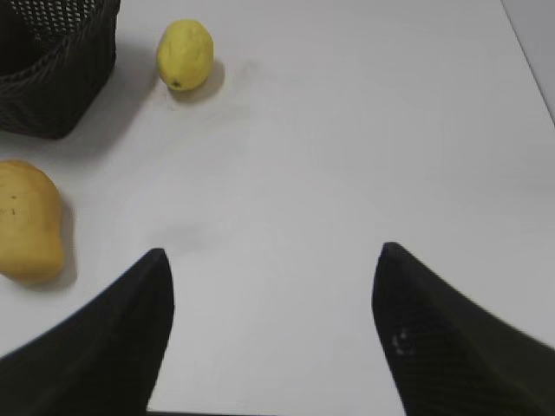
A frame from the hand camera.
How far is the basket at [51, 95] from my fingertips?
Around 34.8 centimeters.
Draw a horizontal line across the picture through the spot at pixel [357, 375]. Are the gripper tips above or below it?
Above.
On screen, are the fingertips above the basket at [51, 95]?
No.
